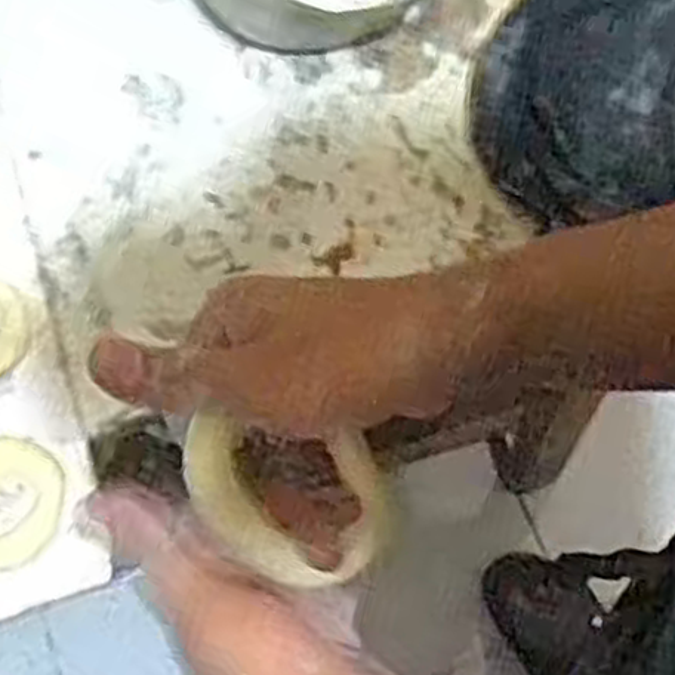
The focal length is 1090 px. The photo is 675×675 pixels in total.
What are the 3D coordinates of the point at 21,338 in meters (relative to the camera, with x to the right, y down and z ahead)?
(-0.192, -0.001, 0.665)

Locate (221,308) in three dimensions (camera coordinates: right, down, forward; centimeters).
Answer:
(-4.3, -1.1, 39.8)

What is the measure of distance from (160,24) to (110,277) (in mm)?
187

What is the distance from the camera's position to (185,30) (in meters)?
0.730

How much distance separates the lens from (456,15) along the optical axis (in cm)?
72.7

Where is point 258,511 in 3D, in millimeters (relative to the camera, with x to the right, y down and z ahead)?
(-29, 61, 401)

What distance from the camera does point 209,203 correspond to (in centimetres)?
69.0

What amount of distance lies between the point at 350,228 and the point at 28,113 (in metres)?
0.237

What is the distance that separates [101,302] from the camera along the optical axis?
67.4 cm

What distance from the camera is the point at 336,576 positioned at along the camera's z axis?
15.91 inches

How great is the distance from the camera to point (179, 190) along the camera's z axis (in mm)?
694

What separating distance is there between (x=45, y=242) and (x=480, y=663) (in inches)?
35.82

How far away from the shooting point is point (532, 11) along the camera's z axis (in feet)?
2.229

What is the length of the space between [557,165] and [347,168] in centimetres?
13.4

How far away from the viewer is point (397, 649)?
54.72 inches

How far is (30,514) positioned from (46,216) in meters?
0.189

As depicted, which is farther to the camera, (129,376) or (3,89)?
(3,89)

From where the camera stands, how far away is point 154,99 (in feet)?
2.356

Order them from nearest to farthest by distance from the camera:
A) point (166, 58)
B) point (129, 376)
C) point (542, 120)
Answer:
point (129, 376), point (542, 120), point (166, 58)

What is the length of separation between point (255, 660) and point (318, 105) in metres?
0.433

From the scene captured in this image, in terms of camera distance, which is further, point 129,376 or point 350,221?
point 350,221

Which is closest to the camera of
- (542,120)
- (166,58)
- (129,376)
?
(129,376)
